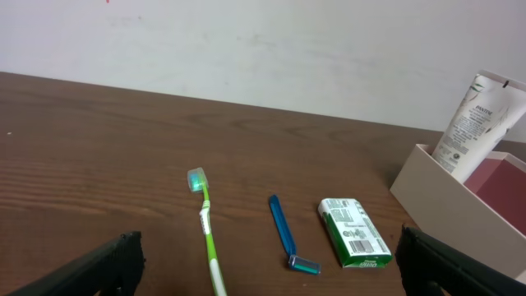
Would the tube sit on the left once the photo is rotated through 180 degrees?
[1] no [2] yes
2
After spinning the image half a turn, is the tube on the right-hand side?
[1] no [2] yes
1
